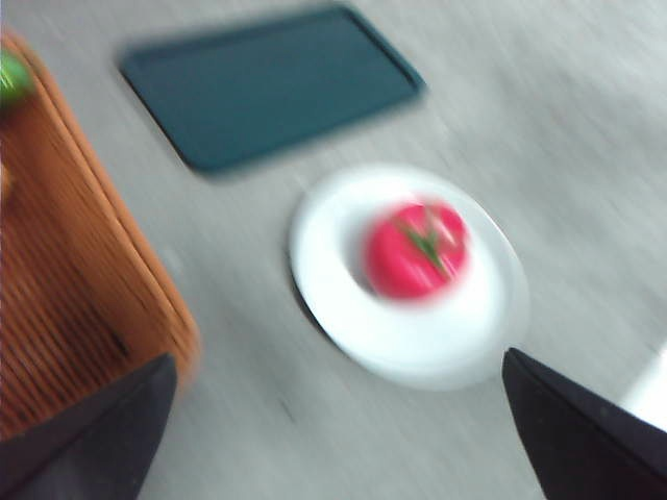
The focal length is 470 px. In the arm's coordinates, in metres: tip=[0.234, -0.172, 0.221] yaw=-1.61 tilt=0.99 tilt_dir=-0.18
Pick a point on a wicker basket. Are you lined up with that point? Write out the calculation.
Wicker basket: pixel (94, 307)
Going straight down, the gripper lands at: (275, 491)
Offset right in the image ≈ -0.123 m
Offset up in the image ≈ 0.097 m
Image right, in the arm's axes = (cos(yaw), sin(yaw)) = (cos(-1.61), sin(-1.61)) = (-0.039, -0.999)
Image up, in the arm's axes = (-sin(yaw), cos(yaw)) = (0.999, -0.039)
Move = offset right * image right + offset up * image up = -0.123 * (-0.039, -0.999) + 0.097 * (0.999, -0.039) = (0.102, 0.119) m
Target = tip + move = (0.234, -0.172) + (0.102, 0.119) = (0.336, -0.053) m
Length of the move = sqrt(0.102^2 + 0.119^2) = 0.157 m
Lined up (within 0.02 m)? 0.157 >= 0.02, so no
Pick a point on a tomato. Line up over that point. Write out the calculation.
Tomato: pixel (415, 254)
Going straight down, the gripper lands at: (275, 491)
Offset right in the image ≈ 0.078 m
Offset up in the image ≈ 0.136 m
Image right, in the arm's axes = (cos(yaw), sin(yaw)) = (cos(-1.61), sin(-1.61)) = (-0.039, -0.999)
Image up, in the arm's axes = (-sin(yaw), cos(yaw)) = (0.999, -0.039)
Move = offset right * image right + offset up * image up = 0.078 * (-0.039, -0.999) + 0.136 * (0.999, -0.039) = (0.133, -0.083) m
Target = tip + move = (0.234, -0.172) + (0.133, -0.083) = (0.367, -0.255) m
Length of the move = sqrt(0.133^2 + (-0.083)^2) = 0.157 m
Lined up before moving (within 0.02 m)? 0.157 >= 0.02, so no
